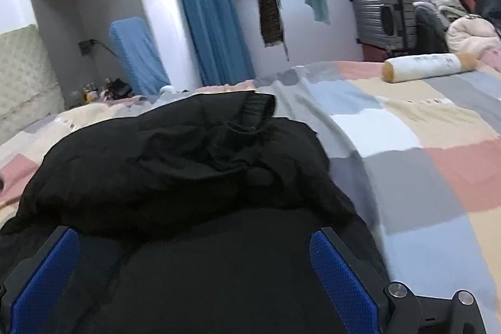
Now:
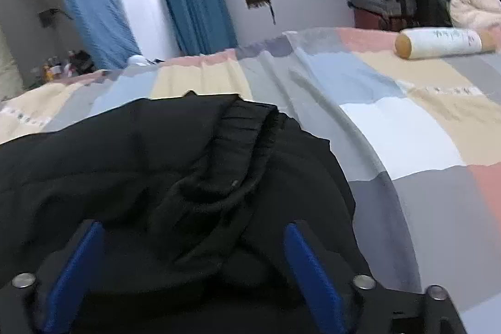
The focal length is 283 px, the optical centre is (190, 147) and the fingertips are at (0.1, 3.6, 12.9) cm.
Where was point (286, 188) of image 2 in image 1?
[282, 140]
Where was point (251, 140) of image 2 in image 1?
[262, 108]
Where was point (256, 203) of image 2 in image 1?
[265, 144]
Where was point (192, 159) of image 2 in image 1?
[231, 118]
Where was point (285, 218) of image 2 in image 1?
[281, 150]
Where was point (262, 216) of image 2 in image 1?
[268, 149]
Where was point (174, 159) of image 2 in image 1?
[222, 118]
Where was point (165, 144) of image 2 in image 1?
[219, 114]
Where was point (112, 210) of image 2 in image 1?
[189, 145]
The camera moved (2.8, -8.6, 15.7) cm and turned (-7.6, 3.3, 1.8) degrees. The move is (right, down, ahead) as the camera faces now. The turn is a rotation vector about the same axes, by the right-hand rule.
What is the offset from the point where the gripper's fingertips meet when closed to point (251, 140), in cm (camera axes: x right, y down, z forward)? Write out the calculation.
In image 1: (262, 108)
Lens distortion: small
Without the rotation = (262, 108) rotated by (7.6, -3.3, -1.8) degrees = (245, 68)
Disparity in y = 68 - 140 = -72 px
Pixels from centre = 68 - 147 = -79 px
Depth = (focal length * move down - pixels from centre * move ahead) / disparity = (283 * (-8.6) - (-79) * 15.7) / (-72) = (-2433.8 - (-1240.3)) / (-72) = -1193.5 / (-72) = 16.6 cm
Right of the camera = (x - centre x) * depth / focal length = (251 - 190) * 16.6 / 283 = 3.6 cm
Down from the camera = (y - centre y) * depth / focal length = (140 - 147) * 16.6 / 283 = -0.4 cm
Offset = (right, down, depth) - fingertips = (3.6, -0.4, 16.6) - (0.1, 3.6, 12.9) = (3.5, -4.0, 3.7) cm
Is that point where the fingertips would close? no
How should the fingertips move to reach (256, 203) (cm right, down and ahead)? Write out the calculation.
In image 1: (265, 144)
Lens distortion: small
Without the rotation = (265, 144) rotated by (7.6, -3.3, -1.8) degrees = (248, 104)
Disparity in y = 104 - 203 = -99 px
Pixels from centre = 104 - 147 = -43 px
Depth = (focal length * move down - pixels from centre * move ahead) / disparity = (283 * (-8.6) - (-43) * 15.7) / (-99) = (-2433.8 - (-675.1)) / (-99) = -1758.7 / (-99) = 17.8 cm
Right of the camera = (x - centre x) * depth / focal length = (256 - 190) * 17.8 / 283 = 4.2 cm
Down from the camera = (y - centre y) * depth / focal length = (203 - 147) * 17.8 / 283 = 3.5 cm
Offset = (right, down, depth) - fingertips = (4.2, 3.5, 17.8) - (0.1, 3.6, 12.9) = (4.1, -0.1, 4.9) cm
Is that point where the fingertips would close? no
